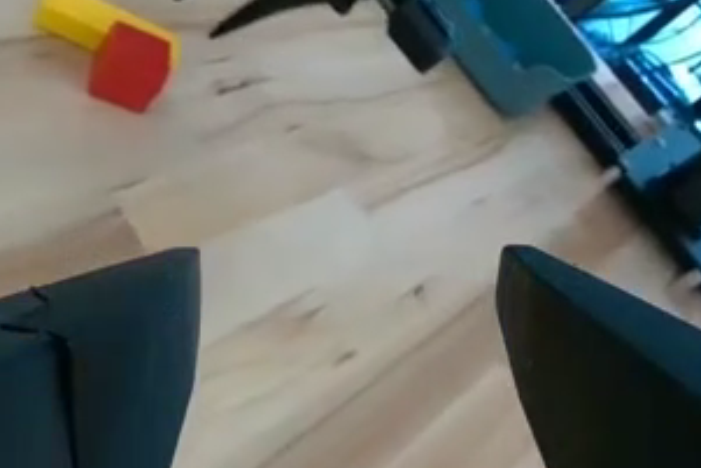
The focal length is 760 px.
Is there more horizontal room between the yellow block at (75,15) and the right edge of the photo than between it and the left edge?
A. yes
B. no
A

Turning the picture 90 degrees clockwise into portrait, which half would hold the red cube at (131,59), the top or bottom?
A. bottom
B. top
B

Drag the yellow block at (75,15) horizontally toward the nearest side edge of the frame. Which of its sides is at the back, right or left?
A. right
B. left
A

